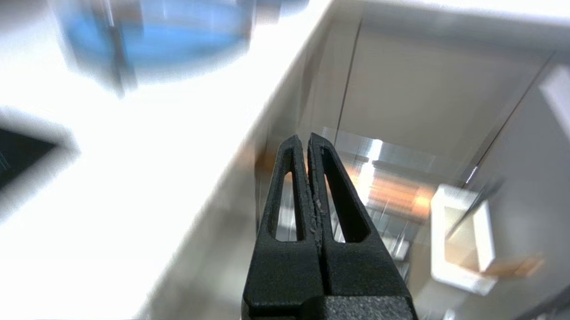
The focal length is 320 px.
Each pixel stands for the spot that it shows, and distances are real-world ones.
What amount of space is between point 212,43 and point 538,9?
0.465 m

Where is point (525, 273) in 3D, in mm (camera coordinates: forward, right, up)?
(426, 316, -150)

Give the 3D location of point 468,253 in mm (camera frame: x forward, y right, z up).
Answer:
(484, 275, -141)

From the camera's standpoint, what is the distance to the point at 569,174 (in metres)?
0.390

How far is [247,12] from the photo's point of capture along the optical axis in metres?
0.368

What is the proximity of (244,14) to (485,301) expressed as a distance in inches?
21.26

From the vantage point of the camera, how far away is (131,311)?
13.8 cm

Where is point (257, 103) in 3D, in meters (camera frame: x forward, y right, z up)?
(0.253, -0.023, 0.046)

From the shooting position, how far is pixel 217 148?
213mm

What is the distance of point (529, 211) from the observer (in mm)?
440

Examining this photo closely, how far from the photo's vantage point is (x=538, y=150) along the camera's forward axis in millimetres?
459

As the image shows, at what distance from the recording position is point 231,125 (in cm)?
23.1

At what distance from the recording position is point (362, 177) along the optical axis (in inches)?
22.50

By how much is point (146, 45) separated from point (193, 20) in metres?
0.079

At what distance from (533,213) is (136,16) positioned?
55.6 centimetres

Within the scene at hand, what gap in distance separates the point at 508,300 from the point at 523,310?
1.21 inches

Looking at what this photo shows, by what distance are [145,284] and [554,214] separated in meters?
0.469

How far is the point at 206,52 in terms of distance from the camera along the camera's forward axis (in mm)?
299
